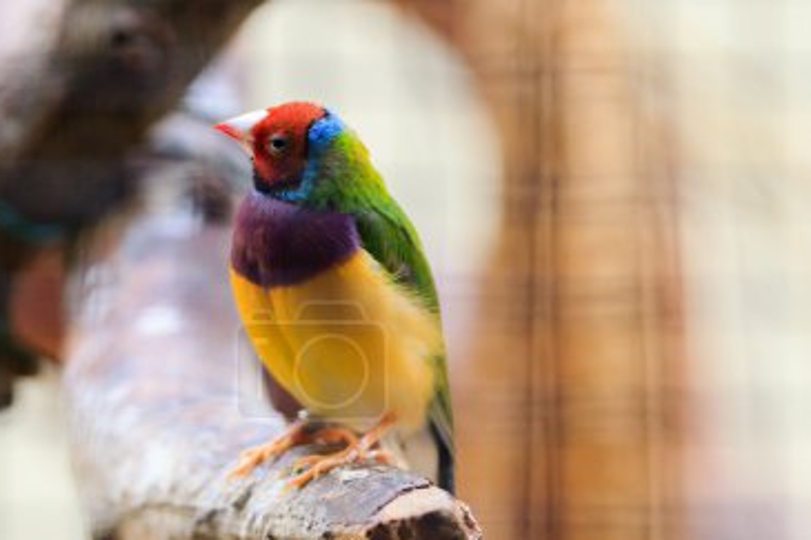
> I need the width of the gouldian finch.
About 4.7 cm
